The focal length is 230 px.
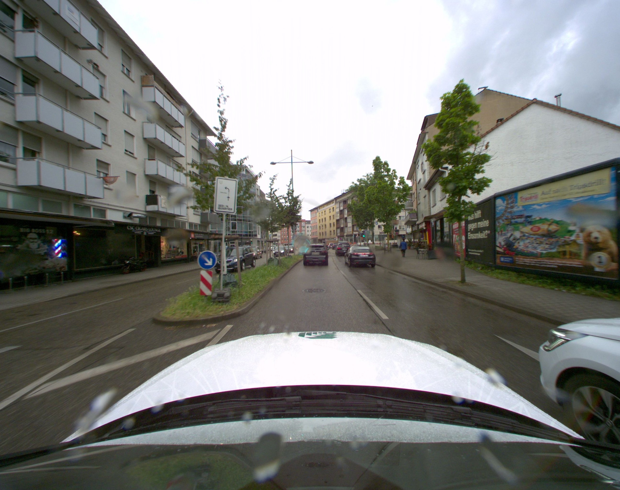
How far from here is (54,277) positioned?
39.3 feet

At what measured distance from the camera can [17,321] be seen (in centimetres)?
554

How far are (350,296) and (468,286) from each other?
3.96 metres

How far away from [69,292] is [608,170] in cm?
1757

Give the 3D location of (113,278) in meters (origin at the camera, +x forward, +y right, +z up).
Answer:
(13.54, -11.69, -1.99)

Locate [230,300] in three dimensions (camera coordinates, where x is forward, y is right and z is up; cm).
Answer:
(556, -201, -135)

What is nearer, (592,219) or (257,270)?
(592,219)

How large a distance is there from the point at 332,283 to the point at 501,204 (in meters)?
6.87

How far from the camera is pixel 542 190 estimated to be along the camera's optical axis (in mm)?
6918

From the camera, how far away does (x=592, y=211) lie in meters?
5.68

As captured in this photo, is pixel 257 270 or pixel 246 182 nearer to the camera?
pixel 246 182

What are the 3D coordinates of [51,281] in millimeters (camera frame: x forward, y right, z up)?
(11791, -13386, -1894)

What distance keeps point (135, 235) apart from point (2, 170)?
7.70 metres

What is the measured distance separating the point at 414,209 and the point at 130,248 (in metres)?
39.0

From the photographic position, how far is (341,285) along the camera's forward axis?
8.73 m

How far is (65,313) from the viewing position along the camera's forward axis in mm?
6046

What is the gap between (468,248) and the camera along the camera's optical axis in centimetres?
1255

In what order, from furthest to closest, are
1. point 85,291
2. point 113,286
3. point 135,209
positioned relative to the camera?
point 135,209 > point 113,286 > point 85,291

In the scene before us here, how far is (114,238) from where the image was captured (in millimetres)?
15191

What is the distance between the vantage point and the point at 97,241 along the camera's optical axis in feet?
46.1

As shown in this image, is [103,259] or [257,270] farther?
[103,259]

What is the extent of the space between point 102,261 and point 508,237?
2091 centimetres

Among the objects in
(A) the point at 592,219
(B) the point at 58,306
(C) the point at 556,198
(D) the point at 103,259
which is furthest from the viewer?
(D) the point at 103,259
